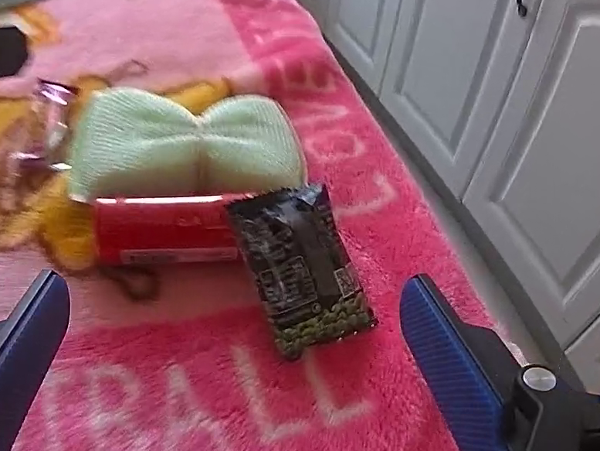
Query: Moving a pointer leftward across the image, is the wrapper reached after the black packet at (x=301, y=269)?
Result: Yes.
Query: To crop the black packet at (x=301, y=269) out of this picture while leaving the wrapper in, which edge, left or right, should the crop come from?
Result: Right.
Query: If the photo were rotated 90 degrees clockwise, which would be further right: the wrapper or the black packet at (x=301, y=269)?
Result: The wrapper.
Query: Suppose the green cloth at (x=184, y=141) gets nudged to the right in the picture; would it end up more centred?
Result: Yes.
